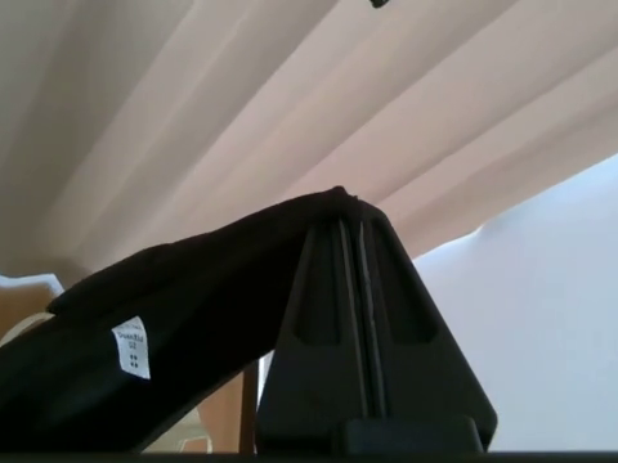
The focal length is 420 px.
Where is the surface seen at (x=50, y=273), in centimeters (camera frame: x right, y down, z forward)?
(-70.0, 11.3, 113.4)

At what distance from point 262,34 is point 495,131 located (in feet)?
1.34

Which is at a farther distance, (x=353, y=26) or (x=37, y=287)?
(x=37, y=287)

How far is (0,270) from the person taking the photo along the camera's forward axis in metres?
1.07

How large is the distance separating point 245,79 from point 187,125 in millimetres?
151

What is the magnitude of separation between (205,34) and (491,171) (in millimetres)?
539

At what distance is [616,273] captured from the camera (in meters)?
0.65

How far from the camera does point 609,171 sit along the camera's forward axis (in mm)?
694

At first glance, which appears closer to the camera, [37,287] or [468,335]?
[468,335]

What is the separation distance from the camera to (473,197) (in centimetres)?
81.4

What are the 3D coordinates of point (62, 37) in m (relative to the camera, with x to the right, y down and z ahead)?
(-0.362, -0.285, 0.613)

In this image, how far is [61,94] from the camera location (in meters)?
0.70

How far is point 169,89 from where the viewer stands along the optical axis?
2.232 feet

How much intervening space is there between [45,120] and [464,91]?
724 mm

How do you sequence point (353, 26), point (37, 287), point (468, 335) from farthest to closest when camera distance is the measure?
point (37, 287) → point (468, 335) → point (353, 26)

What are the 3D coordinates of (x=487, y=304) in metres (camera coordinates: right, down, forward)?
(0.341, 0.139, 0.790)

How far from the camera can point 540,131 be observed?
0.69 metres

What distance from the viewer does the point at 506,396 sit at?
720 mm

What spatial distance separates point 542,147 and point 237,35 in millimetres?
547

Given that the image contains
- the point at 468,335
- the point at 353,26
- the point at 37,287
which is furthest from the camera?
the point at 37,287

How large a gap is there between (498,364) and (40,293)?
1.11 meters

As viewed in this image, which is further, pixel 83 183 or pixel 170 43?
pixel 83 183

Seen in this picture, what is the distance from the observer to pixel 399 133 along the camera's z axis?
0.70 metres
